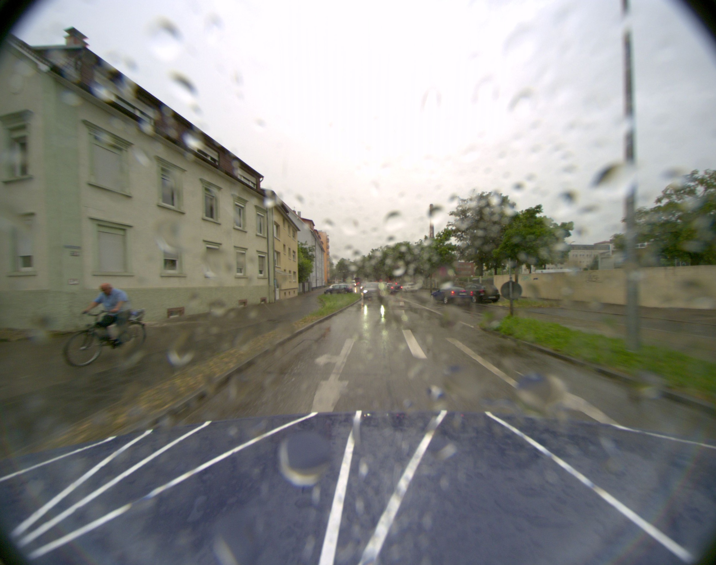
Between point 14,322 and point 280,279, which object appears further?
point 280,279

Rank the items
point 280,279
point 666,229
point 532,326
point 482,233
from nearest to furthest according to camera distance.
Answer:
1. point 532,326
2. point 666,229
3. point 280,279
4. point 482,233

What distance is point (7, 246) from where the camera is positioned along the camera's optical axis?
359 inches

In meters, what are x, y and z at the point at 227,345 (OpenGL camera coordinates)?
(-3.68, -1.68, -6.99)

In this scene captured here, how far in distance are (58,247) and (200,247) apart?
5969mm

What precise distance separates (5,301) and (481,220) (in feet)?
118

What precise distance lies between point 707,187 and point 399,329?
16.5 metres

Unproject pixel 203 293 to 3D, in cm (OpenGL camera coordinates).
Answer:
(-898, -45, -1453)

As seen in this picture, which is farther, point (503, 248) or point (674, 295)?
point (503, 248)

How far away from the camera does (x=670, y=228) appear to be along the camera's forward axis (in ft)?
41.4

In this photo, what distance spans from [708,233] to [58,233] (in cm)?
2570

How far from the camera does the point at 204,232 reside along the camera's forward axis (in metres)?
14.7

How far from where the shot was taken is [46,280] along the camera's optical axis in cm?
878

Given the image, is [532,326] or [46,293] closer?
[532,326]

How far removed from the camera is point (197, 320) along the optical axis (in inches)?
486

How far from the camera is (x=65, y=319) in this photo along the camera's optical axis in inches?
342

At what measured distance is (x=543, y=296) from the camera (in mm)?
18293

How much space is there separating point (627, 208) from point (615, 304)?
12.9 m

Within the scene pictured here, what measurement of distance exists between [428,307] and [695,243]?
12189 millimetres

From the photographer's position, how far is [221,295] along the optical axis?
15886 millimetres

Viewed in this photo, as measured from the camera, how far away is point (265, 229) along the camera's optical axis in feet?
68.9

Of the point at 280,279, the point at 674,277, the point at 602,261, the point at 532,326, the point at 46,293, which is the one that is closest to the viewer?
the point at 532,326

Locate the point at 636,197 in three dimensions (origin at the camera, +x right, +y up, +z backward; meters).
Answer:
(4.81, 1.52, -4.36)
